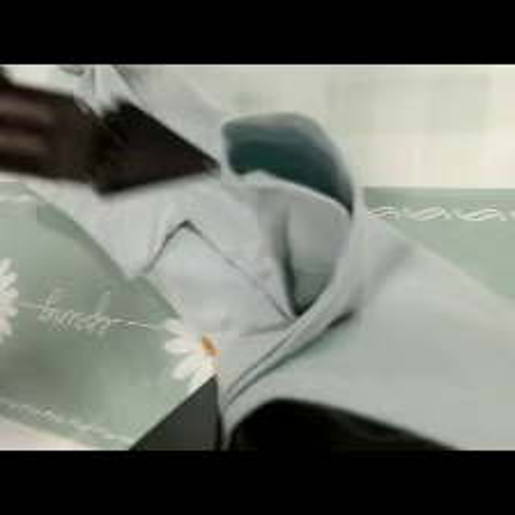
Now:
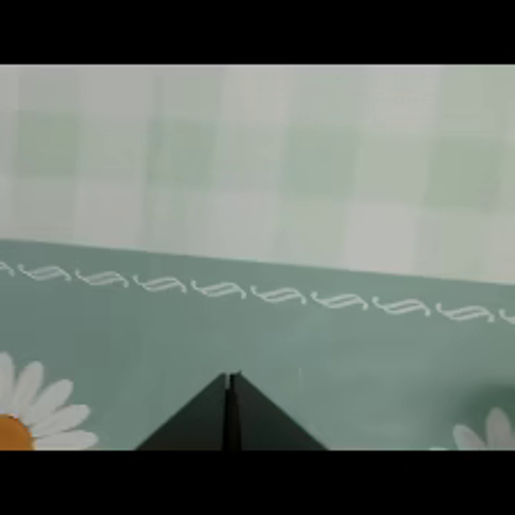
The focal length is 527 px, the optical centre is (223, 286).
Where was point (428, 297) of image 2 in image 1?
out of view
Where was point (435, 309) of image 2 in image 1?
out of view
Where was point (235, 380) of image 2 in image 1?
on the gripper
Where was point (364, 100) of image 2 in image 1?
out of view
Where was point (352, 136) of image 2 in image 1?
out of view
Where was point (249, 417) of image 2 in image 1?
on the gripper
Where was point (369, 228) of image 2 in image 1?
out of view
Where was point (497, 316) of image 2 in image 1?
out of view
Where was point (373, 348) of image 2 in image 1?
out of view
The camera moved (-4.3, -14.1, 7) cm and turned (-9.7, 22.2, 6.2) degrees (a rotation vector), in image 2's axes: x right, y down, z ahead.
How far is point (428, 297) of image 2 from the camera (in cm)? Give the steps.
Same point in image 1: out of view, so can't triangulate
Estimated depth ≈ 32.0 cm
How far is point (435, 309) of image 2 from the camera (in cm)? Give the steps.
Same point in image 1: out of view, so can't triangulate
Estimated depth ≈ 31.9 cm
